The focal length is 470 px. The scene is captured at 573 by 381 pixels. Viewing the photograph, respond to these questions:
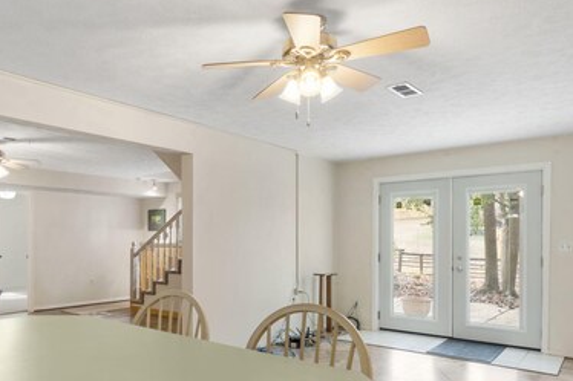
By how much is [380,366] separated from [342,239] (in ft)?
7.91

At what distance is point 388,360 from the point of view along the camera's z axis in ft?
16.4

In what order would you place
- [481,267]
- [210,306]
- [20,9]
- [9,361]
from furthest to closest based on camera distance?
[481,267] → [210,306] → [20,9] → [9,361]

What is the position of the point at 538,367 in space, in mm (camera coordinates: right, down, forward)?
(2437, 1775, 4894)

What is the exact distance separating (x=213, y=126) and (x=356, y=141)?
1752 mm

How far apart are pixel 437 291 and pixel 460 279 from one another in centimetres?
33

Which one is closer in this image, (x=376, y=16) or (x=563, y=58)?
(x=376, y=16)

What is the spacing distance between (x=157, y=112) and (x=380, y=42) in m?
2.34

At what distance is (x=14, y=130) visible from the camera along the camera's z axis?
4506mm

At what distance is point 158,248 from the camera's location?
6225 millimetres

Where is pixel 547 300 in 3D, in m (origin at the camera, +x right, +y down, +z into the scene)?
(2.81, 1.24, 5.55)

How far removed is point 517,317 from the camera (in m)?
5.77

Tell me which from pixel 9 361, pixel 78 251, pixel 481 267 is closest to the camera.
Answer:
pixel 9 361

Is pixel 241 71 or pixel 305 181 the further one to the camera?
pixel 305 181

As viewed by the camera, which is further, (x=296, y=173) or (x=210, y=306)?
(x=296, y=173)

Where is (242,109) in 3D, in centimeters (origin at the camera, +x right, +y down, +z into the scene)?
(-40, -69, 410)

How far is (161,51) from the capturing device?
282 centimetres

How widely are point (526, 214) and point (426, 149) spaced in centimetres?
132

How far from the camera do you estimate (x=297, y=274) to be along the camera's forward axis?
600 cm

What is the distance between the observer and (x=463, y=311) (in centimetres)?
607

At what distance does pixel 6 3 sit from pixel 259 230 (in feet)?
11.7

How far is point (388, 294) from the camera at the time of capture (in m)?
6.62

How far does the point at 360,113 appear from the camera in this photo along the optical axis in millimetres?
4413
